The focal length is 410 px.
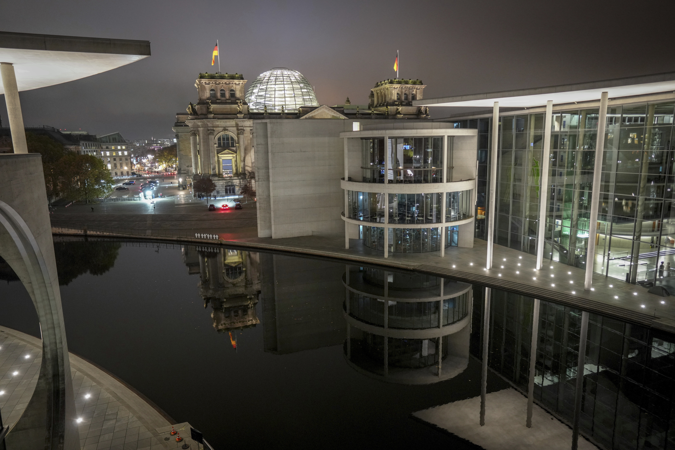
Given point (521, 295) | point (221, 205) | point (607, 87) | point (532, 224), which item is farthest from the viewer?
point (221, 205)

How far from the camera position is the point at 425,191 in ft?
99.6

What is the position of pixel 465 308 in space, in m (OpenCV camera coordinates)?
(7.10, 4.63, 22.72)

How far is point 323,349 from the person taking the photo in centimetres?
1862

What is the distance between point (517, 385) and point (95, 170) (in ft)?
234

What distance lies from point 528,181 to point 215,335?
2461 centimetres

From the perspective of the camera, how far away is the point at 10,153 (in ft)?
39.1

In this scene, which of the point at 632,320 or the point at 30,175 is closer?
the point at 30,175

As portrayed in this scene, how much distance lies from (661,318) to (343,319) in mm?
15279

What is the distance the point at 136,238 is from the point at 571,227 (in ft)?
129

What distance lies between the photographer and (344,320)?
21641 mm

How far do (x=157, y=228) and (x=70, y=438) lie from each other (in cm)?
3779

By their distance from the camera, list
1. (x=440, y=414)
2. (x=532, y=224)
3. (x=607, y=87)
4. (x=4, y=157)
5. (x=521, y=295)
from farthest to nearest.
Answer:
1. (x=532, y=224)
2. (x=521, y=295)
3. (x=607, y=87)
4. (x=440, y=414)
5. (x=4, y=157)

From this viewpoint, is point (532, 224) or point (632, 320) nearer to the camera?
point (632, 320)

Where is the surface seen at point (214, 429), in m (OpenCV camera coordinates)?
(-3.97, 6.59, 13.23)

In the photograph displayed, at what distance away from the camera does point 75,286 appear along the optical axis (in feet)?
91.0

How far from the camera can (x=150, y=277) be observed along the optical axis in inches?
1155

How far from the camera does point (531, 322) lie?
20.5 metres

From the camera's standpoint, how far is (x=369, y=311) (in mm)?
22766

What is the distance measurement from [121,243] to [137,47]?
32671 millimetres

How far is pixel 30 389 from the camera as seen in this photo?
45.7 feet

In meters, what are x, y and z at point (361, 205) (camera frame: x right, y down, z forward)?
(1.96, -1.56, 33.62)

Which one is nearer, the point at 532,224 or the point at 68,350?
the point at 68,350
